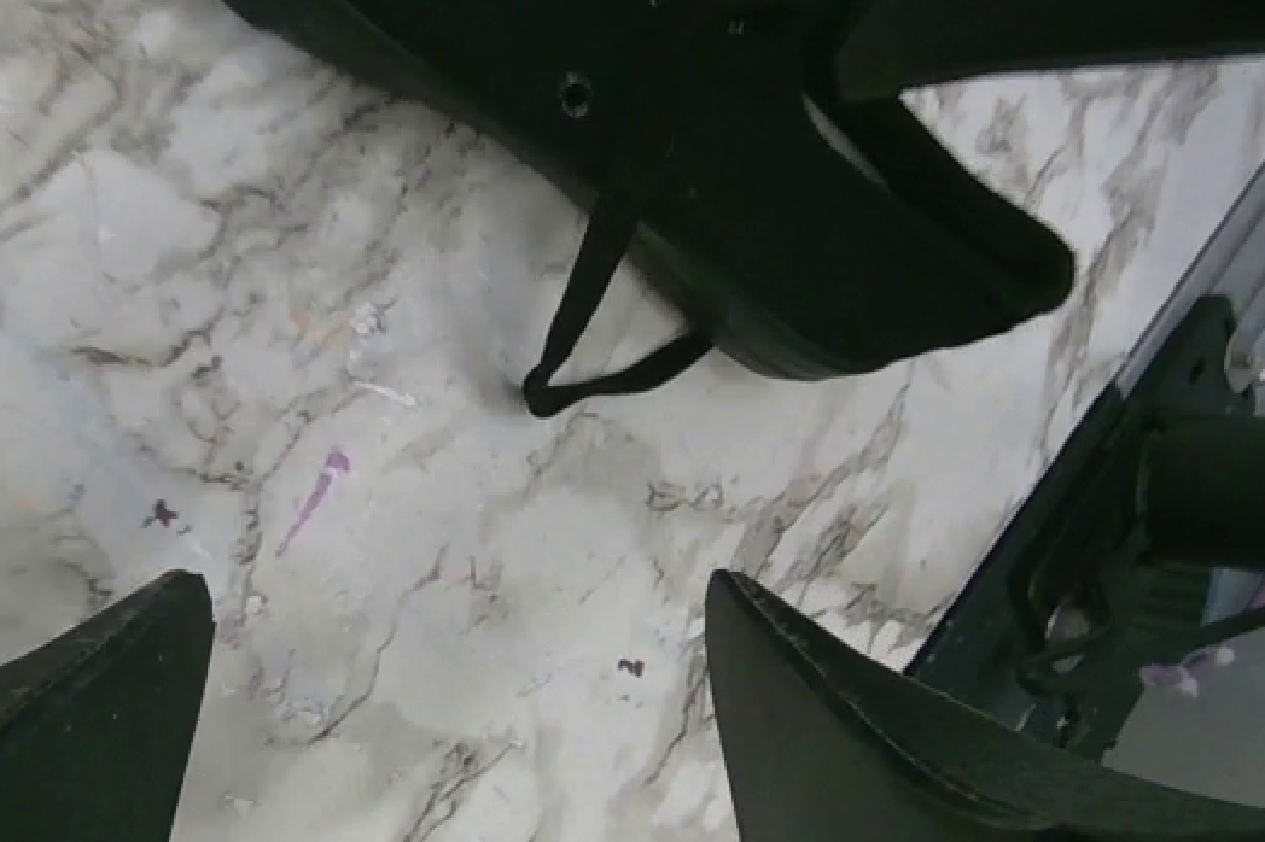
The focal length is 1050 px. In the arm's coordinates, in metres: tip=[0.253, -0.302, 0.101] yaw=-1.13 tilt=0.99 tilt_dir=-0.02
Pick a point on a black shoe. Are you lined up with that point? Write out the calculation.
Black shoe: pixel (604, 10)
Spot straight below the gripper: (233, 544)
Gap right in the picture ≈ 0.064 m
Gap up in the picture ≈ 0.111 m
Picture right, in the arm's axes = (cos(yaw), sin(yaw)) = (cos(-1.13), sin(-1.13)) = (0.427, -0.904)
Picture up, in the arm's axes = (-sin(yaw), cos(yaw)) = (0.904, 0.427)
Move = gap right × picture right + gap up × picture up = 0.064 × (0.427, -0.904) + 0.111 × (0.904, 0.427) = (0.128, -0.010) m
Target = tip + move = (0.253, -0.302) + (0.128, -0.010) = (0.381, -0.312) m
Distance to move = √(0.128² + (-0.010)²) = 0.128 m
Lined up (within 0.02 m)? 0.128 ≥ 0.02, so no
